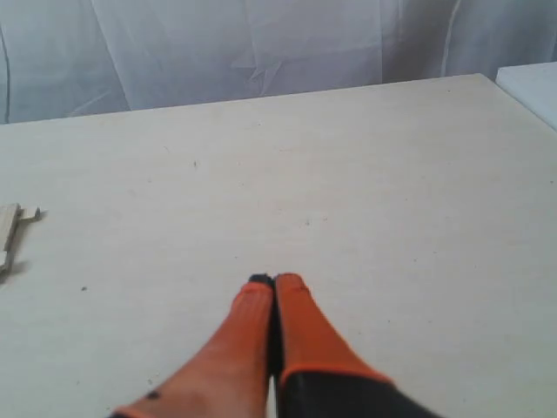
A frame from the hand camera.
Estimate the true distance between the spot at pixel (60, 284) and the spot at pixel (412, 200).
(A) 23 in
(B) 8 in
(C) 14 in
C

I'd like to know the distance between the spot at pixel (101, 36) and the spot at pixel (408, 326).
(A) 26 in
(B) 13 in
A

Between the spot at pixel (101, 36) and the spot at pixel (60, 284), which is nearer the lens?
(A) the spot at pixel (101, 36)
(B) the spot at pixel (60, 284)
B

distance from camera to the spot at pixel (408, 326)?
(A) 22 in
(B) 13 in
B

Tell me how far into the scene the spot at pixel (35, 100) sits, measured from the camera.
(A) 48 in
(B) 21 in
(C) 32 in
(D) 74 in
C

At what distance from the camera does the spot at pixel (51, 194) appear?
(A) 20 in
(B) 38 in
A

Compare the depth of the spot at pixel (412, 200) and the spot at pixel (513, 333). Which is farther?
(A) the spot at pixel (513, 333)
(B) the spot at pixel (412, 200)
B

